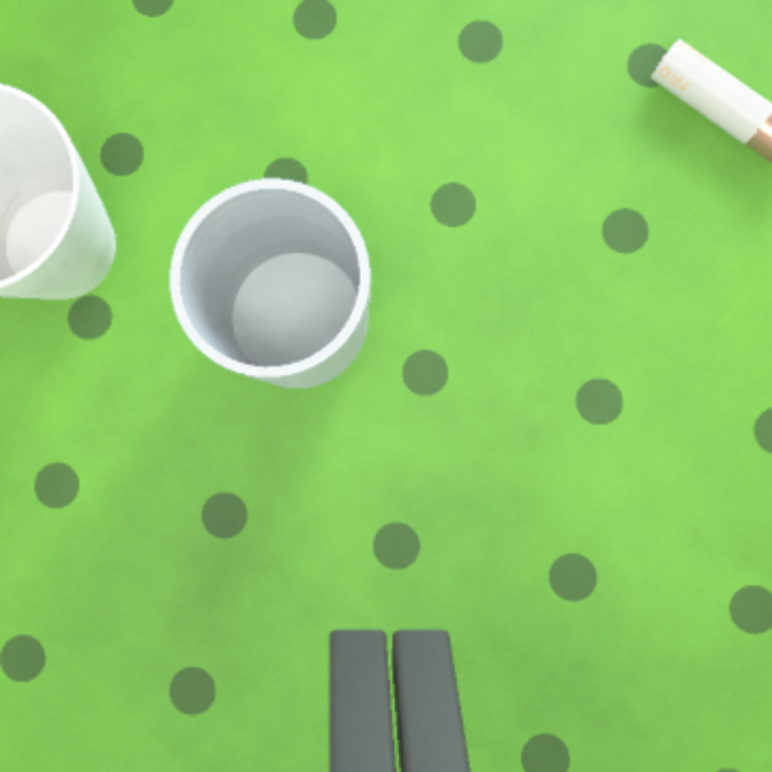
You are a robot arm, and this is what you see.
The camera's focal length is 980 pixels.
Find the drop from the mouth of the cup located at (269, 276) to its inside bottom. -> Approximately 63 mm.
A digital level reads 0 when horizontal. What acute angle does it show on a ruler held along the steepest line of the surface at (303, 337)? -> Approximately 0°.
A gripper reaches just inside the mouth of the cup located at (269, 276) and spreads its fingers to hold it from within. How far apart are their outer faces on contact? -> Approximately 48 mm.
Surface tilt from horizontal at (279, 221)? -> Approximately 87°.
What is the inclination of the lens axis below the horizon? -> Approximately 84°.
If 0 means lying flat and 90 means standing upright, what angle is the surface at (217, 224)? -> Approximately 87°.
